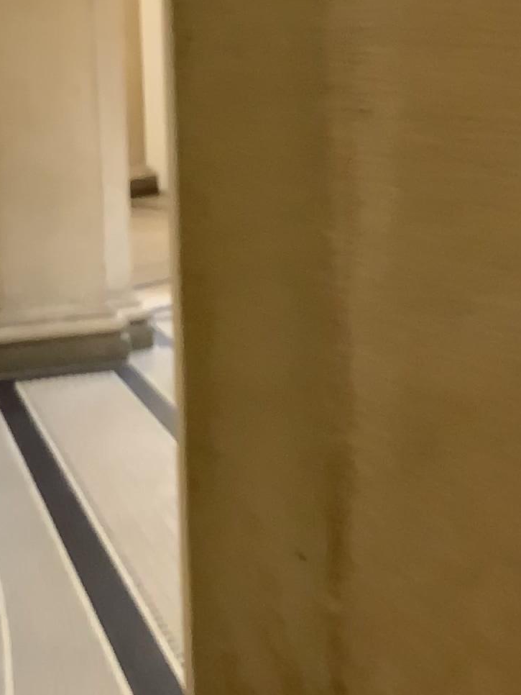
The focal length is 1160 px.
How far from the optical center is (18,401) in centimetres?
491

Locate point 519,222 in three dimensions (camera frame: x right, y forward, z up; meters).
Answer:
(0.21, 0.93, 0.10)

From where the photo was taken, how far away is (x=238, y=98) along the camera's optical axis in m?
1.15

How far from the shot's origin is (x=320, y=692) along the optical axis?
128cm

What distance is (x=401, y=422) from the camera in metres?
0.99

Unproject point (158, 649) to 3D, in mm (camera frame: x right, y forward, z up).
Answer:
(-254, 2953, -738)

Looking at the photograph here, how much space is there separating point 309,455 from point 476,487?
0.85 ft

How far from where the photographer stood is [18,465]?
420 centimetres

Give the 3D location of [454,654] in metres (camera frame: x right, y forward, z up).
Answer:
(0.16, 1.03, -0.26)

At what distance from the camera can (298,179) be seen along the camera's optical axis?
3.77 ft

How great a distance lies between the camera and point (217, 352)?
122 cm

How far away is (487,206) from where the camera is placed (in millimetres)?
934

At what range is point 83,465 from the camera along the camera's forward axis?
13.8 ft
